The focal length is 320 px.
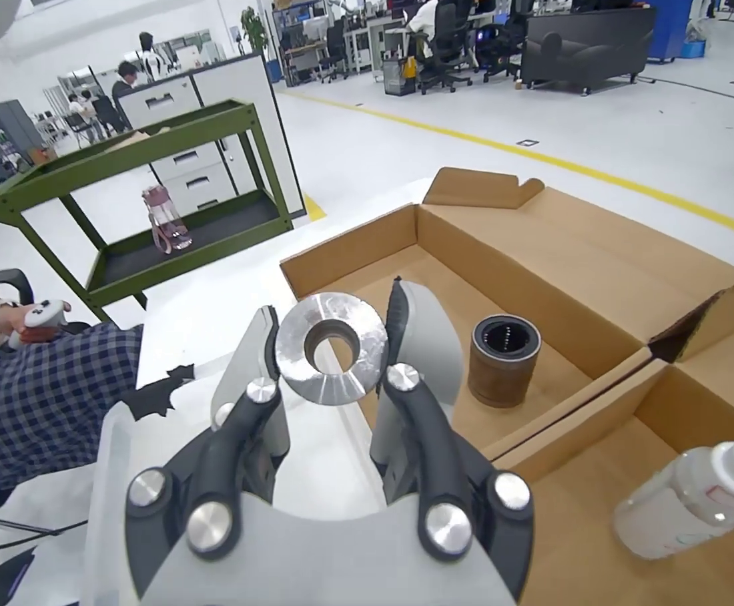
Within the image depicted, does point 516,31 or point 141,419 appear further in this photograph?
point 516,31

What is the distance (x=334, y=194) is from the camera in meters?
2.201

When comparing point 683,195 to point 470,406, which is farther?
point 683,195

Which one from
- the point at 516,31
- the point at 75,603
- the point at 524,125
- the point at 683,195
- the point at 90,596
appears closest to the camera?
the point at 90,596

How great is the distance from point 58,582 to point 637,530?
0.759 meters

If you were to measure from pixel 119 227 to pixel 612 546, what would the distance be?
3183 millimetres

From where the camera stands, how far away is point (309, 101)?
490.1 cm

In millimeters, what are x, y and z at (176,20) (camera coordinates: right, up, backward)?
(-3095, 4623, -4762)

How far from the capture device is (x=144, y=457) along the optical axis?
27.2cm

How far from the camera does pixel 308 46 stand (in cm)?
523.2

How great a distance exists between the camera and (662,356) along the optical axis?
0.764 ft

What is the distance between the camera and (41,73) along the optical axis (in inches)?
166.17

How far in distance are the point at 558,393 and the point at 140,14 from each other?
7.338 m

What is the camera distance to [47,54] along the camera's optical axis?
13.725ft

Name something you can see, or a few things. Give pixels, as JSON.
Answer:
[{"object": "steel ring", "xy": [335, 387]}]

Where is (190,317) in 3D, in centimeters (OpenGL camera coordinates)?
(-28.2, -2.3, -48.3)

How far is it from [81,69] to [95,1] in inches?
40.95

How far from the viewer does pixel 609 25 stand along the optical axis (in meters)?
2.684
